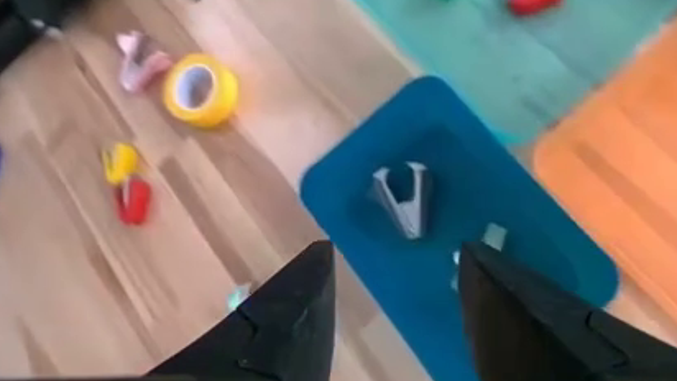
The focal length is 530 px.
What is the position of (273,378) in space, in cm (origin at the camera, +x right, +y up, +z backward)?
(-0.7, -2.0, -5.8)

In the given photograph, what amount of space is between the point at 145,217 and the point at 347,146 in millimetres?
220

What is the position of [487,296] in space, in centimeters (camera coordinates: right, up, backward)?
(2.5, -1.7, -8.8)

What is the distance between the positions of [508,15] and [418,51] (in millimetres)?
77

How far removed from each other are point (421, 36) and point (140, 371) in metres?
0.370

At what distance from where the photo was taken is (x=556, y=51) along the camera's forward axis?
1.311 feet

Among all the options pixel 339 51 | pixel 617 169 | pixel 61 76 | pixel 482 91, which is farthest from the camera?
pixel 61 76

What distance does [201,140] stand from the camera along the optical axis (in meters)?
0.486

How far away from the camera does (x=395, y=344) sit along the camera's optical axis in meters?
0.400

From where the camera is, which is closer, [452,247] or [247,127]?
[452,247]

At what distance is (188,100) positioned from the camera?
0.483 m

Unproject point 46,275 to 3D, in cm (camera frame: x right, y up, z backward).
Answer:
(-27.6, -8.0, -51.2)

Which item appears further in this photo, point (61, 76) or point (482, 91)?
point (61, 76)

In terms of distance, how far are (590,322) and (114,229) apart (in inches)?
19.35

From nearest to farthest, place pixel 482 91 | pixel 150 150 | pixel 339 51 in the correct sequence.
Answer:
pixel 482 91 < pixel 339 51 < pixel 150 150

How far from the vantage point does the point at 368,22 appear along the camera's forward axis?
1.488ft

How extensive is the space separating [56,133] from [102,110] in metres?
0.058

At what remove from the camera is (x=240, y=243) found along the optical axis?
45.5cm

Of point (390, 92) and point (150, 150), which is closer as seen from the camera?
point (390, 92)

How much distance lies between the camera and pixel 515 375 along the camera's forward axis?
7.9 cm

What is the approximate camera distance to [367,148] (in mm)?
391

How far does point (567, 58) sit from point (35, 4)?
51.3 centimetres

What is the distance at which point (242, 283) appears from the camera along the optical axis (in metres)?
0.446
